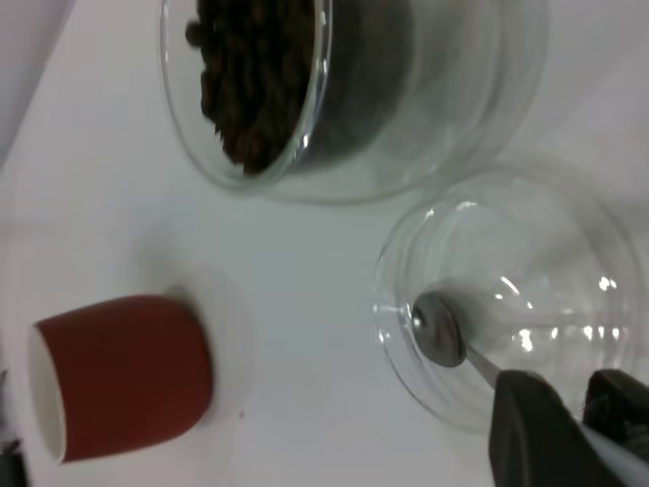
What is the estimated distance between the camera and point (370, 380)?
256mm

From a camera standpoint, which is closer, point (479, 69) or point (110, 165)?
point (479, 69)

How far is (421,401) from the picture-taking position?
0.23 meters

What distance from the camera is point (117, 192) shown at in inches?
17.94

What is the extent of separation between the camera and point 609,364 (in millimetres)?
173

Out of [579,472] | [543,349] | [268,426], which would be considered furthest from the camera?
[268,426]

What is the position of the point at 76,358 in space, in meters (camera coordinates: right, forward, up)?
(-0.125, 0.321, -0.057)

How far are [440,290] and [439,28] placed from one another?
8.8cm

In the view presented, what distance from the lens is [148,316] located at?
361 millimetres

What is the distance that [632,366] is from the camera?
0.553 feet

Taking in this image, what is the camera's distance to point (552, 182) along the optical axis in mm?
181

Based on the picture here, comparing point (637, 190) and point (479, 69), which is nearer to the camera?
point (637, 190)

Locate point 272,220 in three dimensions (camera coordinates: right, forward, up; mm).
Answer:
(-23, 299, 14)

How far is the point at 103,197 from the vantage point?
1.570ft

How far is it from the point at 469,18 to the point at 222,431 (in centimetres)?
27.2

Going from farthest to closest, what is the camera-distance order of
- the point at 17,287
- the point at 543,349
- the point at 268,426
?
the point at 17,287 → the point at 268,426 → the point at 543,349

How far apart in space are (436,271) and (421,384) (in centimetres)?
4.5

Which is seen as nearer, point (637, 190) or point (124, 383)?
point (637, 190)

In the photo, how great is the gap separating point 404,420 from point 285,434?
9.0 cm

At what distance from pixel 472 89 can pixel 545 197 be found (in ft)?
0.14

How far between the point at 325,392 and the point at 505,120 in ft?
0.49

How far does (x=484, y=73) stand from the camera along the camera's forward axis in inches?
7.66

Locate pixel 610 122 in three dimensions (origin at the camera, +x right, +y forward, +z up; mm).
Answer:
(78, 166, 34)
